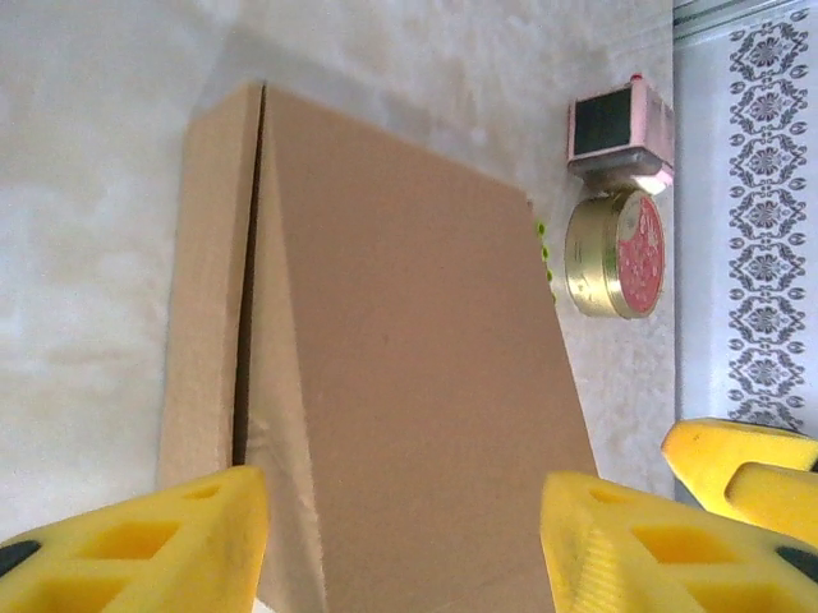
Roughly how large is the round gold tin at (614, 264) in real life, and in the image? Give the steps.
Real span ≈ 9.1 cm
Opposite edges: (614, 193), (614, 316)
Apparent span = 316 - 193 = 123 px
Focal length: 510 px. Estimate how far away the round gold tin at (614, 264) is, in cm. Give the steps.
Distance from the camera = focal length · real span / apparent span = 510 · 9.1 / 123 = 37.7 cm
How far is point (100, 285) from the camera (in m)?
0.163
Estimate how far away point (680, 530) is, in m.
0.071
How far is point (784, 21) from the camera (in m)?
0.543
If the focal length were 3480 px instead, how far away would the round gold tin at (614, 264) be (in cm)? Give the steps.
Distance from the camera = focal length · real span / apparent span = 3480 · 9.1 / 123 = 257.5 cm
